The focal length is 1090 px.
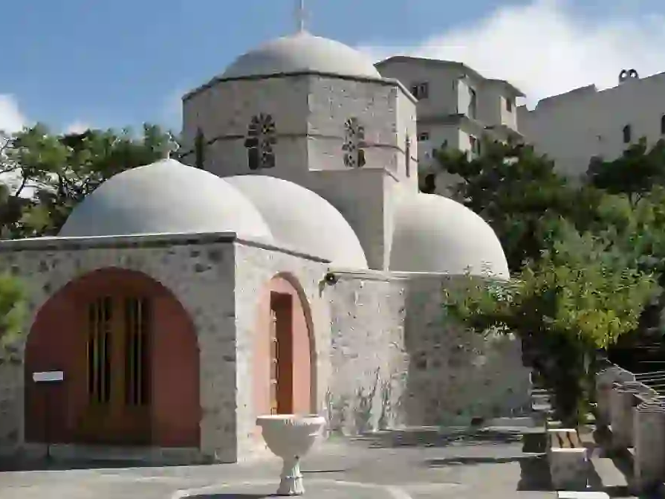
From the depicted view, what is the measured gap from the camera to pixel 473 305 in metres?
16.7

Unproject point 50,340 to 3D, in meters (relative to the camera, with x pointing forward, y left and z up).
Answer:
(15.93, 4.16, -1.34)

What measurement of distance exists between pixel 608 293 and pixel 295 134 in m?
8.08

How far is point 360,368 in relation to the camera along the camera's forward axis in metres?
19.2

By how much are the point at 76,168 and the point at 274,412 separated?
14.5 meters

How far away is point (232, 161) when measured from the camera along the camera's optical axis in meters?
22.0

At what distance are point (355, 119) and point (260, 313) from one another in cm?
718

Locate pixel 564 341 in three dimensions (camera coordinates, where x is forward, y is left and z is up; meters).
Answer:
(15.86, -3.37, -1.34)

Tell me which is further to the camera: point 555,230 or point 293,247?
point 555,230

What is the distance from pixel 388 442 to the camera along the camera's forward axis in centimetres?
1774

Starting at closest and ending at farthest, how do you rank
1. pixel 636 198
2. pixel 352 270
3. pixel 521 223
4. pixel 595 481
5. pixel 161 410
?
pixel 595 481 < pixel 161 410 < pixel 352 270 < pixel 521 223 < pixel 636 198

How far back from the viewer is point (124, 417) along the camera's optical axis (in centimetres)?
1561

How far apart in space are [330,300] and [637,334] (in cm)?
629

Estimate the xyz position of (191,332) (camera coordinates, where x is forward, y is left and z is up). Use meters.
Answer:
(15.26, 1.99, -1.17)

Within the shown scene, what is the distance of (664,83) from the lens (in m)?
48.3

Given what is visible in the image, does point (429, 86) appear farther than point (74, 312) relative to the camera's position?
Yes

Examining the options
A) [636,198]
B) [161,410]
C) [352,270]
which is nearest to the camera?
[161,410]

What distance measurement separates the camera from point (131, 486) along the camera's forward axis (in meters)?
12.6

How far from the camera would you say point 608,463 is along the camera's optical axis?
42.9ft

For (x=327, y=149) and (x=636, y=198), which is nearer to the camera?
(x=327, y=149)

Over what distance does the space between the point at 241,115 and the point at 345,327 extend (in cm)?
538

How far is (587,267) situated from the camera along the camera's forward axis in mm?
15997

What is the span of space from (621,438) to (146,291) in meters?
6.81
